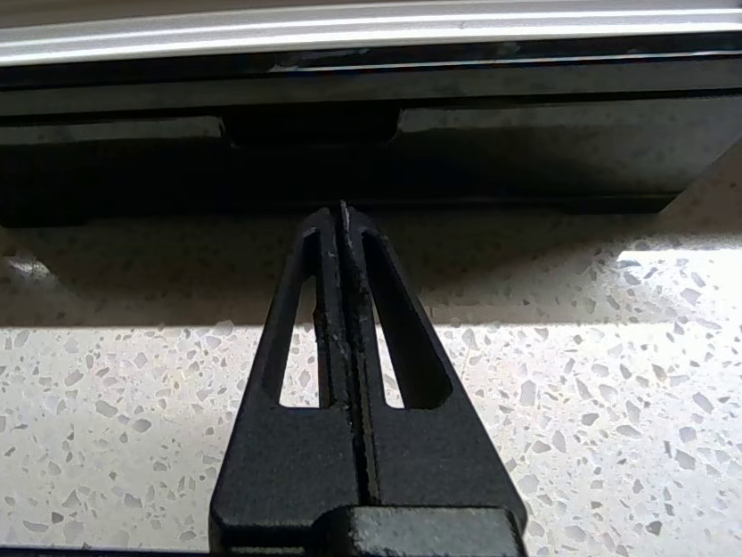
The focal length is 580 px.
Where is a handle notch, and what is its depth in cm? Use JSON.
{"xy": [310, 123], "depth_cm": 14.9}
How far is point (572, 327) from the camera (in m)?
0.168
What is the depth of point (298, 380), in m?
0.171
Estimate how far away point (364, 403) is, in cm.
8.5
